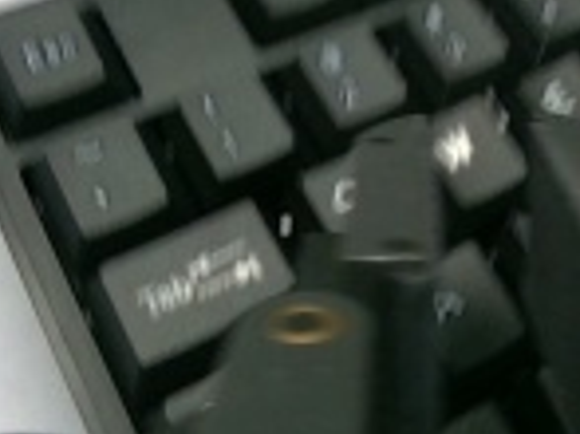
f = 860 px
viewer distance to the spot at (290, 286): 11 cm
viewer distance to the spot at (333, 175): 12 cm
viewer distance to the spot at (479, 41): 13 cm
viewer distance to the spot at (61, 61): 13 cm
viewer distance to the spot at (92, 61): 13 cm
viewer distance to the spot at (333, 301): 7 cm
